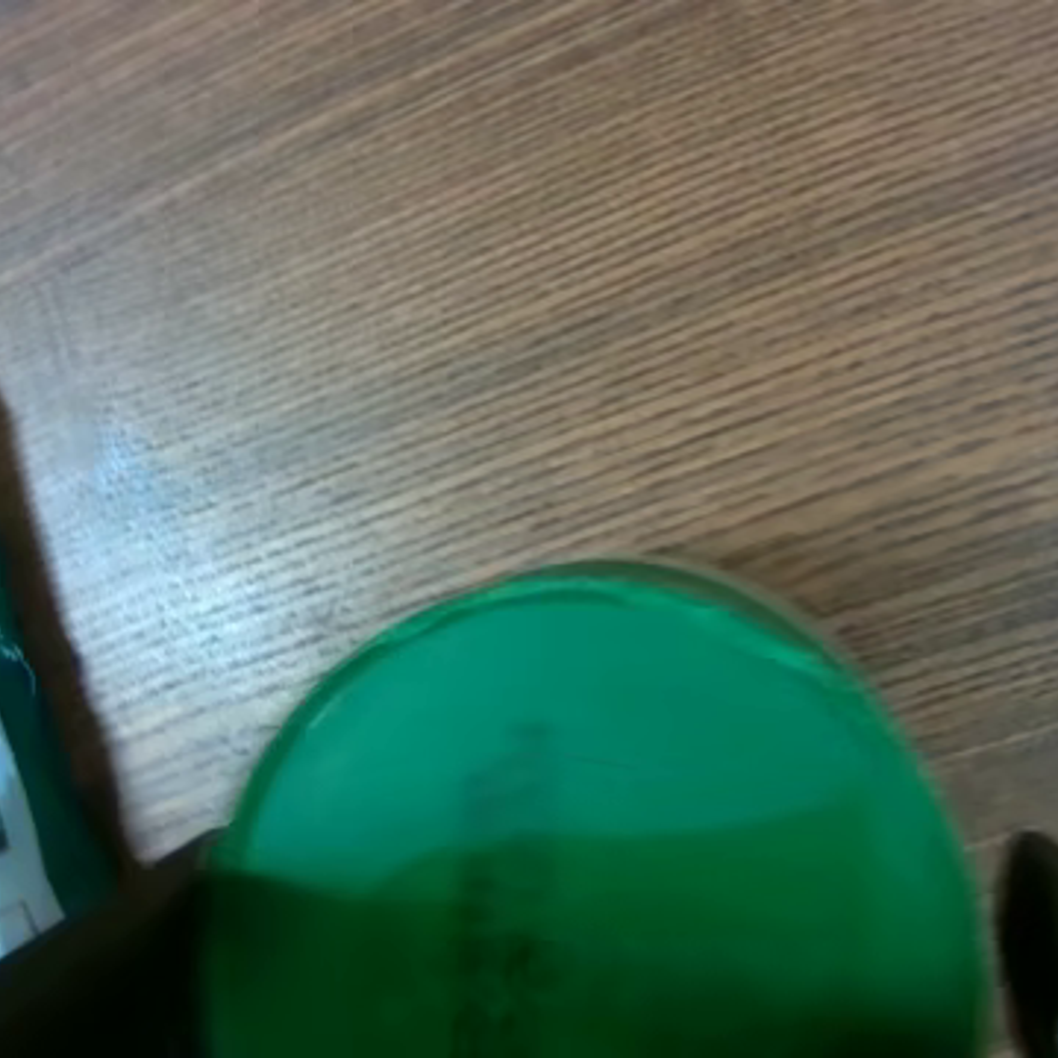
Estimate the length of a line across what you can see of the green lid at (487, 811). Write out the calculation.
True size ~ 5.9 cm
Edges: (239, 811), (938, 811)
Size in the image = 938 - 239 = 699 px
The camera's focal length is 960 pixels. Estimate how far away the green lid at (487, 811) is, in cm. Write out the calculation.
Distance = focal length * true size / size in the image = 960 * 5.9 / 699 = 8.1 cm
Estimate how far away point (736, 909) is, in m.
0.08
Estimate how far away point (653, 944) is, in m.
0.08
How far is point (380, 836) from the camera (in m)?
0.08
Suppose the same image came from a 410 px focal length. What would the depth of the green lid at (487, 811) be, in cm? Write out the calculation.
Distance = focal length * true size / size in the image = 410 * 5.9 / 699 = 3.5 cm
